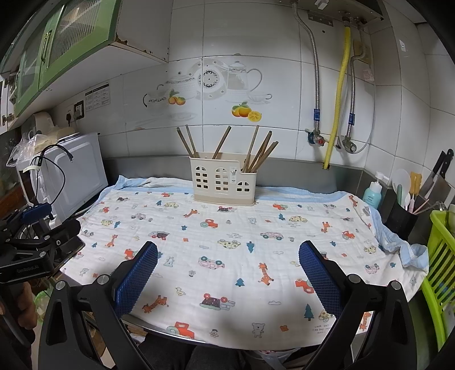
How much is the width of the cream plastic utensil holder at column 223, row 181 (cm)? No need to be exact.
about 19cm
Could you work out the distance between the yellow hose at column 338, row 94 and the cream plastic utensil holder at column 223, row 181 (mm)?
about 470mm
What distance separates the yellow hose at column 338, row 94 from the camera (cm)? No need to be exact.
about 41cm
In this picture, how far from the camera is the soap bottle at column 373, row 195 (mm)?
about 424mm
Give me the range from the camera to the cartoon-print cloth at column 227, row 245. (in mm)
about 385mm
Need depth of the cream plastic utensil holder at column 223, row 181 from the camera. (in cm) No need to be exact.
about 50cm
